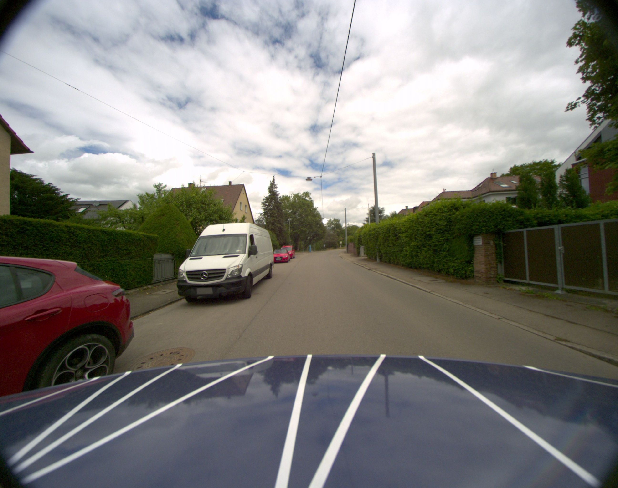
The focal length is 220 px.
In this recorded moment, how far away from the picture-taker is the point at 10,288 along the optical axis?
1913mm

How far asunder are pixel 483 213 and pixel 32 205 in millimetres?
33925

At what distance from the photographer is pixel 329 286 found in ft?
29.4

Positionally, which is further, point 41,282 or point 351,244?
point 351,244

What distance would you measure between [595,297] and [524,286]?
1591 mm

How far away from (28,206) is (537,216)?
1402 inches

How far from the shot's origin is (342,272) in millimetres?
13923

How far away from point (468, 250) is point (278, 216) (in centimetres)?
3262

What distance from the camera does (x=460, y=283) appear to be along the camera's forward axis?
841 cm

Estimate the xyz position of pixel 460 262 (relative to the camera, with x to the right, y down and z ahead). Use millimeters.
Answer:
(5624, 618, 8107)

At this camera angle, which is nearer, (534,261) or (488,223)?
(534,261)

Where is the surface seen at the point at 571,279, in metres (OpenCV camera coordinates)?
(6.27, 0.80, 5.20)

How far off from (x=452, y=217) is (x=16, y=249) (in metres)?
12.1

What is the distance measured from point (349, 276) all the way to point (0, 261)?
11560mm

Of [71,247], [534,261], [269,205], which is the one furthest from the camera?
[269,205]

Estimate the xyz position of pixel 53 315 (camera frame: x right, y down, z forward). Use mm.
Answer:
(-2430, 654, 2052)

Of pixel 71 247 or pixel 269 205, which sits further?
pixel 269 205

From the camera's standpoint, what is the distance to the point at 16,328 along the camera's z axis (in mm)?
1798

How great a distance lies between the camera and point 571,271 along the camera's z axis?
17.1 ft

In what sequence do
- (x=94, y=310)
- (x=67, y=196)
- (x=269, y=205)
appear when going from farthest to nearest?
(x=269, y=205) > (x=67, y=196) > (x=94, y=310)

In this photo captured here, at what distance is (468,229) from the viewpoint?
24.2ft

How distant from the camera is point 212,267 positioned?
6.12 metres

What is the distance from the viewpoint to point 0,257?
14.2ft
